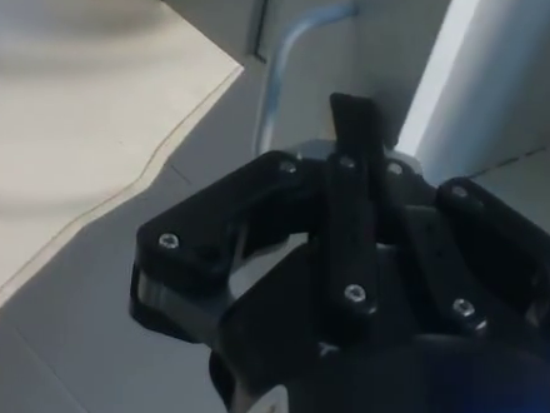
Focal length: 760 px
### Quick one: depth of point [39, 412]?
About 1.24 m.

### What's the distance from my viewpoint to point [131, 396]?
About 1.23 m.

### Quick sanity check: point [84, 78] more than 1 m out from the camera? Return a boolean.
False

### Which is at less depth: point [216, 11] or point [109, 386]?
Point [216, 11].

